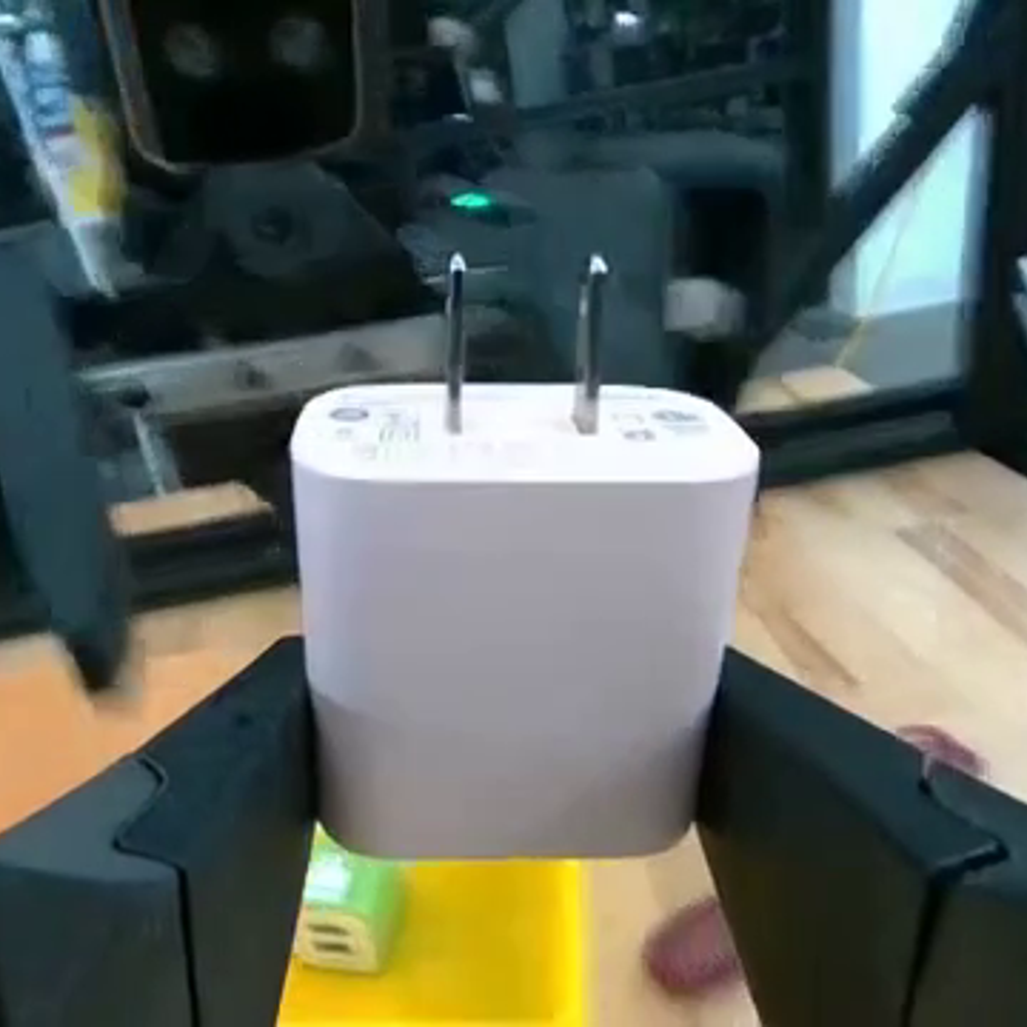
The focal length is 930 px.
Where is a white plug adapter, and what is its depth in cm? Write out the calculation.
Pixel: (523, 617)
Edges: (300, 579), (739, 560)
Size in the image = sqrt((739 - 300)**2 + (579 - 560)**2) = 439 px
Real size ~ 3.7 cm
Depth = focal length * real size / size in the image = 930 * 3.7 / 439 = 7.8 cm
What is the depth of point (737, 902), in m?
0.090
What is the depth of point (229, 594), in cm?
54.9
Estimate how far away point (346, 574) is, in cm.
7.6
